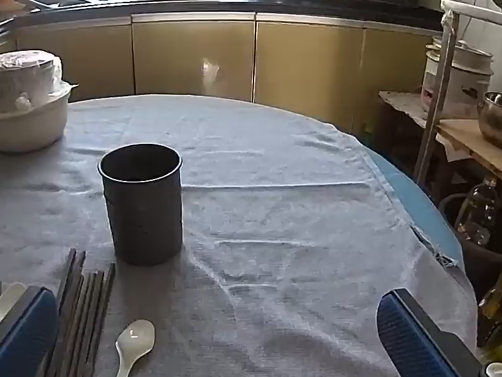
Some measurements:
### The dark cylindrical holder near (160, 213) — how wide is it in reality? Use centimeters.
7.3 cm

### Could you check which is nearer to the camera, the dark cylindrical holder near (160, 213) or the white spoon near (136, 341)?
the white spoon

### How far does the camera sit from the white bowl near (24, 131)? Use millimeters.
578 mm

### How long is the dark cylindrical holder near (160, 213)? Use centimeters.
12.6 cm

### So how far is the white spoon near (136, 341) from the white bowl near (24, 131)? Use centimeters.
42.6 cm

